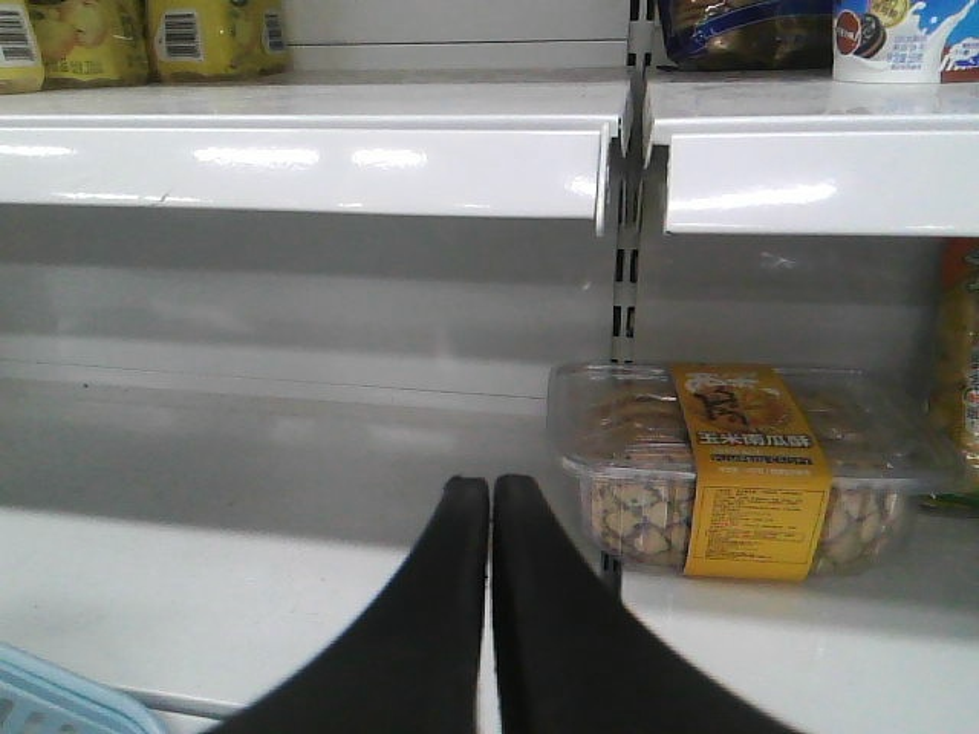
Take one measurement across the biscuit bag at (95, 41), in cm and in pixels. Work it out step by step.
Physical span ≈ 6.3 cm
Endpoints: (39, 44), (144, 40)
Span in the image = √((144 - 39)² + (44 - 40)²) = 105 px
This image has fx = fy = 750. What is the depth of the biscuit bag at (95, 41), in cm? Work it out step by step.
Depth = focal length · physical span / span in the image = 750 · 6.3 / 105 = 45.0 cm
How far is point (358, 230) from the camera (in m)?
0.659
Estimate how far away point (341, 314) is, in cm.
69.5
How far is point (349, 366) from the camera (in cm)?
71.5
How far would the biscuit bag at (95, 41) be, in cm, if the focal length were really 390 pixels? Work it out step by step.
Depth = focal length · physical span / span in the image = 390 · 6.3 / 105 = 23.4 cm
